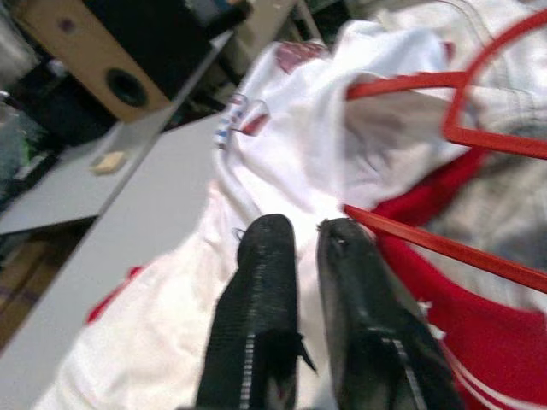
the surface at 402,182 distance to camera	17 centimeters
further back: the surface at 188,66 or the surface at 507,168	the surface at 188,66
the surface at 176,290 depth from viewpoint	25 centimeters
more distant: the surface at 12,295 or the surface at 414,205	the surface at 12,295
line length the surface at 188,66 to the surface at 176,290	77 centimeters
